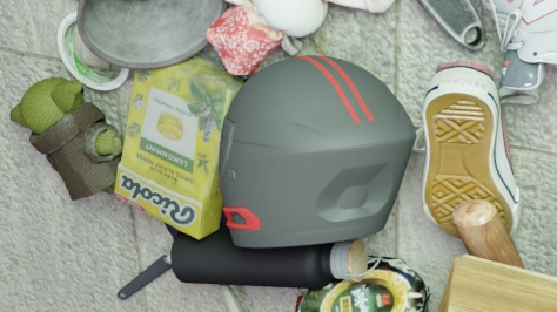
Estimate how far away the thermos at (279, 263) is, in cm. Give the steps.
Edges: (168, 254), (367, 263)
Actual size across the line of sight: about 20.8 cm
Size in pixels = sqrt((367 - 168)^2 + (263 - 254)^2) = 199 px
Focal length: about 1080 px
Distance from the camera = focal length * actual size / size in pixels = 1080 * 20.8 / 199 = 112.9 cm
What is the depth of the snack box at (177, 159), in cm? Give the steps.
Edges: (194, 57), (168, 226)
Actual size across the line of sight: about 17.8 cm
Size in pixels = sqrt((194 - 168)^2 + (226 - 57)^2) = 171 px
Distance from the camera = focal length * actual size / size in pixels = 1080 * 17.8 / 171 = 112.4 cm
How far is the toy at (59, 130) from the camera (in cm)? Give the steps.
Edges: (32, 84), (113, 190)
Actual size across the line of sight: about 14.8 cm
Size in pixels = sqrt((113 - 32)^2 + (190 - 84)^2) = 133 px
Distance from the camera = focal length * actual size / size in pixels = 1080 * 14.8 / 133 = 120.2 cm
